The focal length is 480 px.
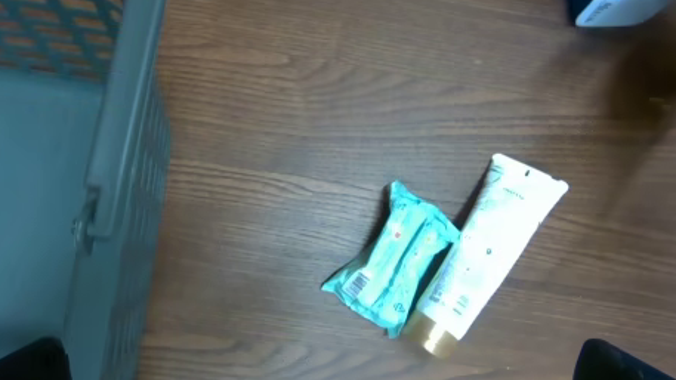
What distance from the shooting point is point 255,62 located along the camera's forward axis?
0.485 metres

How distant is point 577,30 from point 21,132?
1.925 ft

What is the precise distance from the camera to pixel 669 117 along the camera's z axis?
1.788 ft

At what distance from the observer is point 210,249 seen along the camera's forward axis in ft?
1.487

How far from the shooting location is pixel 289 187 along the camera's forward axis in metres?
0.472

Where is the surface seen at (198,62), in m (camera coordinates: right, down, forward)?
(-0.140, -0.128, 0.476)

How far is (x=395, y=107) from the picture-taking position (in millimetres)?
500

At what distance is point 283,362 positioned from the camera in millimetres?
449

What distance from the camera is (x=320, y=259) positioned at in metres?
0.467

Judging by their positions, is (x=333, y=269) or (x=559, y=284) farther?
(x=559, y=284)

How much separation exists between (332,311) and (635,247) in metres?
0.328

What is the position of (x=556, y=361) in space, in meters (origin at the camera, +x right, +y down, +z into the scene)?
(0.218, 0.172, 0.488)

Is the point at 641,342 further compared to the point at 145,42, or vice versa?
the point at 641,342

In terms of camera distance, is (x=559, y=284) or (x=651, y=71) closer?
(x=559, y=284)

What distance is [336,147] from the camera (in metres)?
0.485

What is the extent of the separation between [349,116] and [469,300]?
0.212 metres

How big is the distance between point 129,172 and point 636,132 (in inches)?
21.21

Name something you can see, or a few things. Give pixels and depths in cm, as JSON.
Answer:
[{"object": "basket", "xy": [2, 150], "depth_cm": 43.2}]
